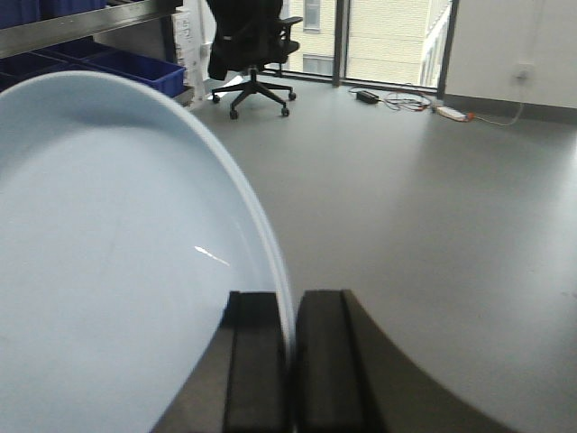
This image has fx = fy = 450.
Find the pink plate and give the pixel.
This photo doesn't show any pink plate.
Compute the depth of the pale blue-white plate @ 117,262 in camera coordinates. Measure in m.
0.16 m
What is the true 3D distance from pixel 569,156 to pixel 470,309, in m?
1.56 m
